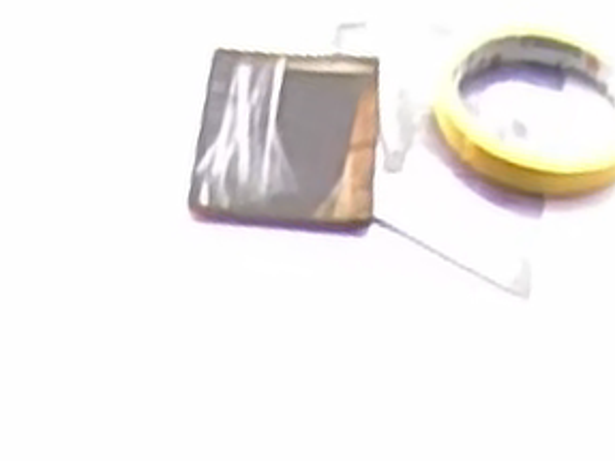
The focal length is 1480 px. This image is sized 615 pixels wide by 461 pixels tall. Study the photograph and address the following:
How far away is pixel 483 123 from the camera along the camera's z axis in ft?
2.123

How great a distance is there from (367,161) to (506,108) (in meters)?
0.075

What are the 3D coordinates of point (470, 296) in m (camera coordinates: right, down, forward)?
(0.065, 0.027, 0.592)

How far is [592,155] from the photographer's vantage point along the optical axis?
0.644 m

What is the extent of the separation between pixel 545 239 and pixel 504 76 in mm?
102

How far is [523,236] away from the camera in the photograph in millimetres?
607

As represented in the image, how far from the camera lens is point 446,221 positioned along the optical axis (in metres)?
0.610

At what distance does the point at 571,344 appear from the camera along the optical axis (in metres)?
0.578

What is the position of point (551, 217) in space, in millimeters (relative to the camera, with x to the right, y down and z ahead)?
(102, -5, 615)

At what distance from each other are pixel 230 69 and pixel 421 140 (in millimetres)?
91

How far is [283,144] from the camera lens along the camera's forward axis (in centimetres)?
62.6

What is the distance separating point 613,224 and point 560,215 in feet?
0.073

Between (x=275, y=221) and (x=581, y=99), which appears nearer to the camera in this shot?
(x=275, y=221)

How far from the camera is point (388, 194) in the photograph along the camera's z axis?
2.020ft

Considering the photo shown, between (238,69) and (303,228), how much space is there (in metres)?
0.091

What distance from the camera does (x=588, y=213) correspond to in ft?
2.022

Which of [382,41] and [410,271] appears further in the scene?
[382,41]

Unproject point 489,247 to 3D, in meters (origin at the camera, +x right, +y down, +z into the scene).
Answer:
(0.074, 0.007, 0.603)

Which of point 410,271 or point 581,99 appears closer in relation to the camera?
point 410,271

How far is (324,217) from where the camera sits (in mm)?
602

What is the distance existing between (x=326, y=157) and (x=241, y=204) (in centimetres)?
4.5
